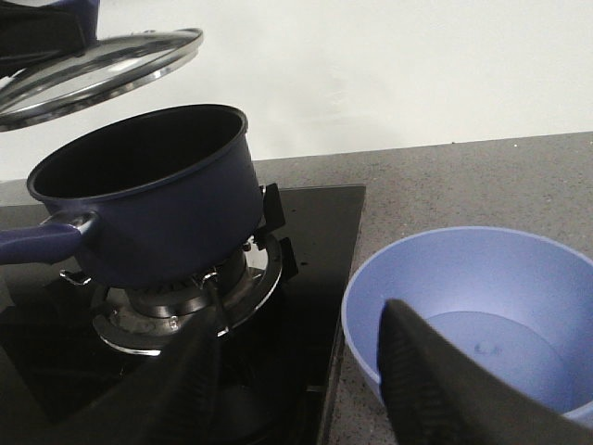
how far till the fingertips are even with the blue bowl at (507, 294)
A rough figure will do. Reply in plain English.
Something like 17 centimetres.
The pot at (151, 198) closer than 30 centimetres to the fingertips? Reply YES or NO.
YES
Tell me whether the blue bowl at (507, 294) is left or right of the end effector. Reply in plain English.
Pretty sure it's right.
